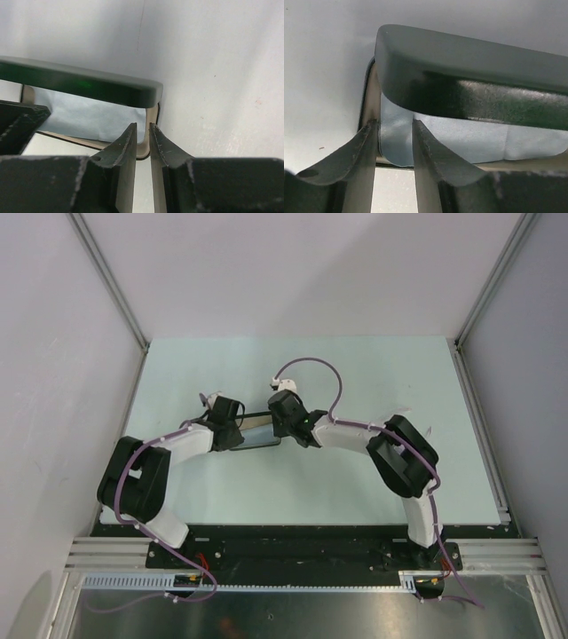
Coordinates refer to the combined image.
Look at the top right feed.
Operator: How far from the tips of my gripper is the light blue cloth at <477, 140>? Tell me briefly.
Robot: Roughly 6.1 cm.
